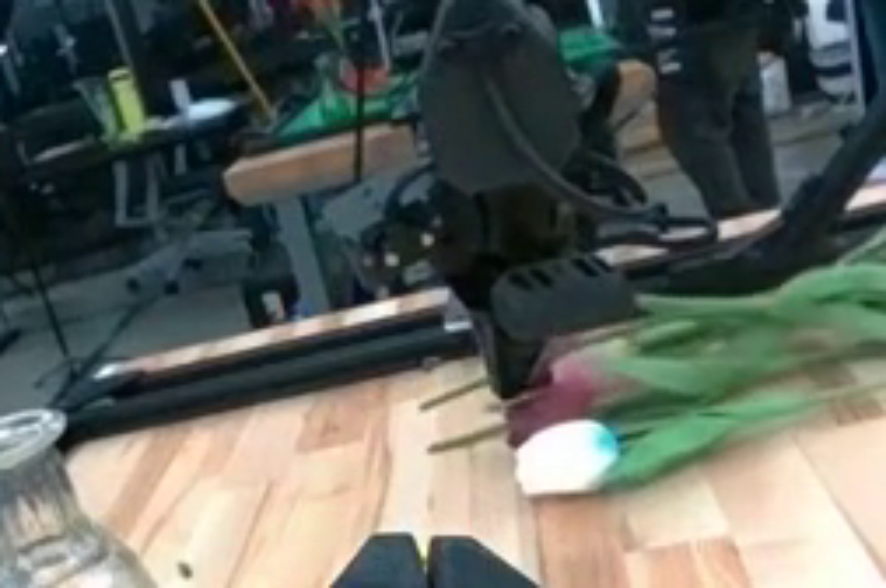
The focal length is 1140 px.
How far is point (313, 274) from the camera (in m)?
2.21
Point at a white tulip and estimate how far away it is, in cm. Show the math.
Position in the image: (565, 460)
Opposite edges: (516, 458), (618, 458)
Apparent span = 618 - 516 = 102 px
Actual span: about 4.6 cm
Distance from the camera = focal length * actual span / apparent span = 1140 * 4.6 / 102 = 51.4 cm
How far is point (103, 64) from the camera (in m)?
4.72
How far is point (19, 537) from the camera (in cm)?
40.8
